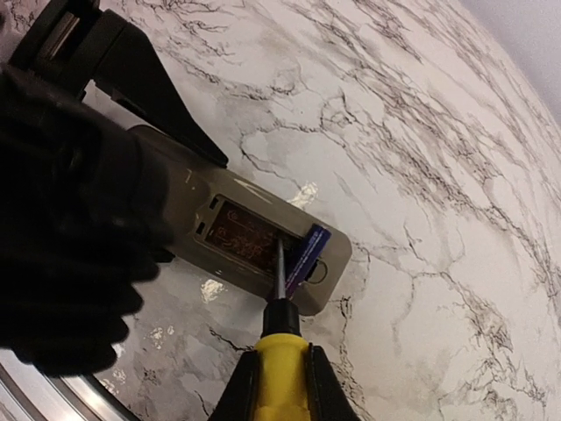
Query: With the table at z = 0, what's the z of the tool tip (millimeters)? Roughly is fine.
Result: I'd estimate 63 millimeters.
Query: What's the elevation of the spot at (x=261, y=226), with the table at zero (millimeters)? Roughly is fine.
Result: It's 27 millimeters up.
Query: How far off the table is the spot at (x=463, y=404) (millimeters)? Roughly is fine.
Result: It's 0 millimeters up.
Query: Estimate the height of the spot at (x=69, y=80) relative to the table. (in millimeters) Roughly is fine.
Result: Its height is 91 millimeters.
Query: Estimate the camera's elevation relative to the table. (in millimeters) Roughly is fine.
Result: The camera is at 164 millimeters.
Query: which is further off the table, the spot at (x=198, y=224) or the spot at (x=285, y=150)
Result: It's the spot at (x=198, y=224).
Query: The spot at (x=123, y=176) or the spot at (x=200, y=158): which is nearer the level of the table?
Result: The spot at (x=200, y=158) is lower.
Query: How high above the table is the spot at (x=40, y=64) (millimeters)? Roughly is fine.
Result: Its height is 96 millimeters.
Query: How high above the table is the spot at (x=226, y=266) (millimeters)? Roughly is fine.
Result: It's 21 millimeters up.
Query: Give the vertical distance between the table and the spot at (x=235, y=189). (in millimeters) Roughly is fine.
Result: Its height is 33 millimeters.
